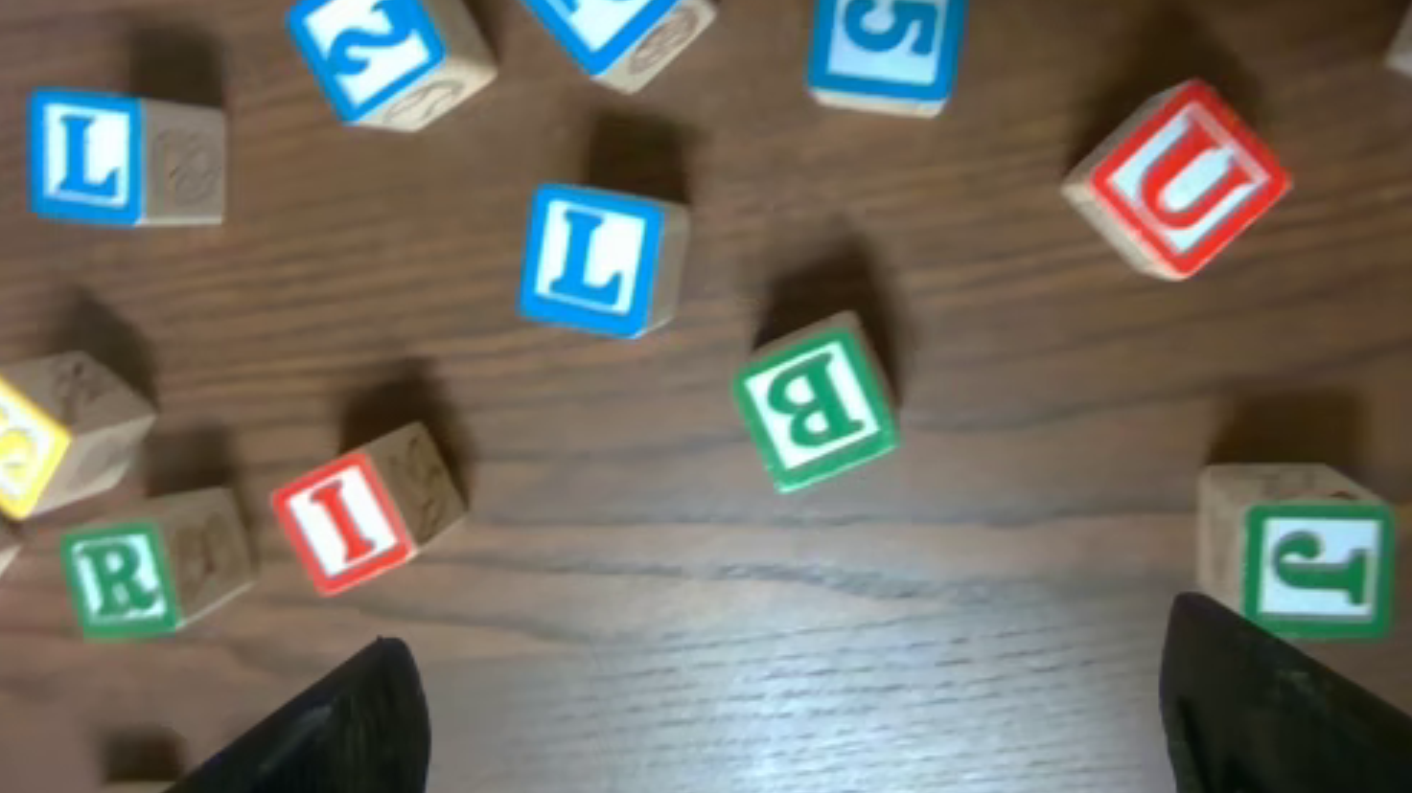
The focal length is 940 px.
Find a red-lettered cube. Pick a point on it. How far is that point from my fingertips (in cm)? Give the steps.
Where the fingertips would meet: at (762, 700), depth ≈ 9.5 cm
Red-lettered cube: at (1180, 179), depth ≈ 19.0 cm
Ahead = object depth − fingertip depth = 19.0 − 9.5 = 9.5 cm
Right of the fingertips ≈ 8.5 cm
Down from the fingertips ≈ -7.1 cm
Total distance = √(ahead² + right² + down²) = √(9.5² + 8.5² + (-7.1)²) = 14.6 cm
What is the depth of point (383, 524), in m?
0.23
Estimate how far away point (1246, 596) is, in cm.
20.1
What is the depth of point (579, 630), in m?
0.26
